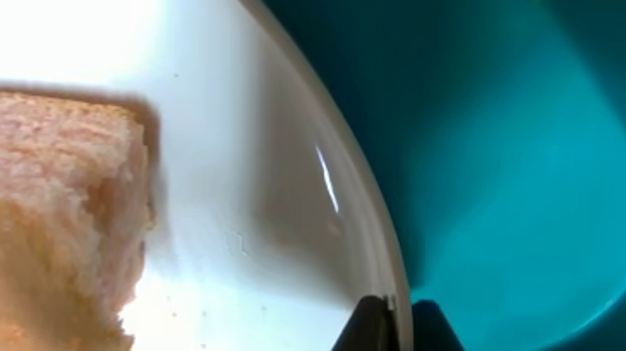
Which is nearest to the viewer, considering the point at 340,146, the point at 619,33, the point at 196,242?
the point at 619,33

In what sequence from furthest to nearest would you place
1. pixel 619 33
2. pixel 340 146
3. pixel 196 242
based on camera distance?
pixel 196 242
pixel 340 146
pixel 619 33

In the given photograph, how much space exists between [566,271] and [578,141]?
2.8cm

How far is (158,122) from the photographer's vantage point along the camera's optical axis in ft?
0.308

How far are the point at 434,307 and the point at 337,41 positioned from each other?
0.044 m

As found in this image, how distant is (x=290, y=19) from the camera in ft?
0.264

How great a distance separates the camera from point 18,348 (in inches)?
3.48

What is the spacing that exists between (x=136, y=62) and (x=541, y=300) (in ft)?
0.269

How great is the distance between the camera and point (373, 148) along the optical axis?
9.0 centimetres

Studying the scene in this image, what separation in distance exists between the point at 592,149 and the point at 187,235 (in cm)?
7.1

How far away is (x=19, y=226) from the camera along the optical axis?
81 millimetres

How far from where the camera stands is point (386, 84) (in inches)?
3.27

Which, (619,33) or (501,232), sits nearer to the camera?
(619,33)

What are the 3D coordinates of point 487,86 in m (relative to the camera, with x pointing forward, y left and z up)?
(0.079, -0.026, 0.013)

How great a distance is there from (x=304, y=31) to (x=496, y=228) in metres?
0.047

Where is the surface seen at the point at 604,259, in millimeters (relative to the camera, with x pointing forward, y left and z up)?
(94, -51, -15)

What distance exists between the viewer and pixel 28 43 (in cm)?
9.0

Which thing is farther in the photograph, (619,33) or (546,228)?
(546,228)

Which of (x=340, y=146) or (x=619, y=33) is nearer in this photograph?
(x=619, y=33)

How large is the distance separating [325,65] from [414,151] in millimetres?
20

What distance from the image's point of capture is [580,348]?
104mm

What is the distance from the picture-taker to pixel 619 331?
98mm

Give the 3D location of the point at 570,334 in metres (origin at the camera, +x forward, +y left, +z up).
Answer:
(0.106, -0.050, -0.031)
